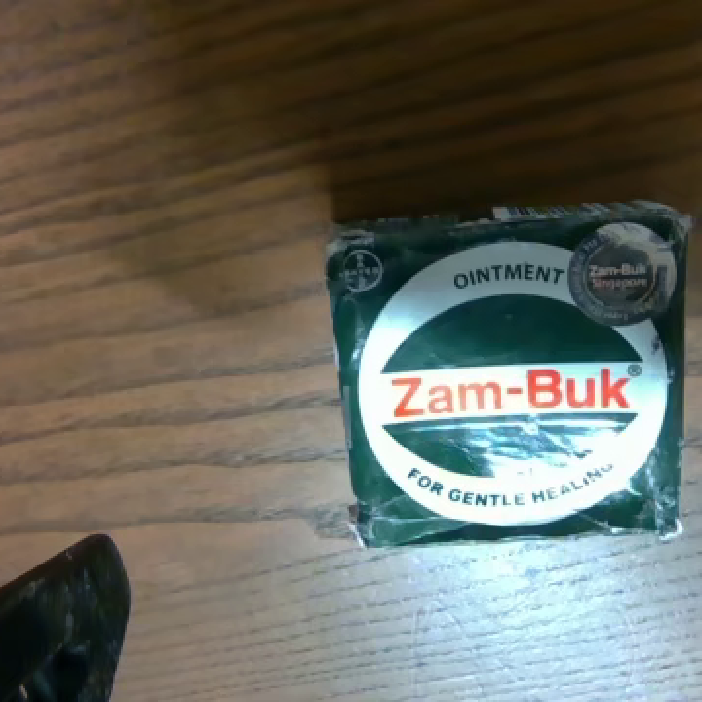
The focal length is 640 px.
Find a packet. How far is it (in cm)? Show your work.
Position in the image: (509, 305)
Edge pixels: (339, 378), (684, 368)
Apparent size = √((684 − 339)² + (378 − 368)²) = 345 px
Real size ≈ 6.2 cm
Depth = focal length × real size ÷ apparent size = 640 × 6.2 ÷ 345 = 11.5 cm
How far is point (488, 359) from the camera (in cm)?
11.3
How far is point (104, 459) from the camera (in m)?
0.151
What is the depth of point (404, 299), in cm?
11.1
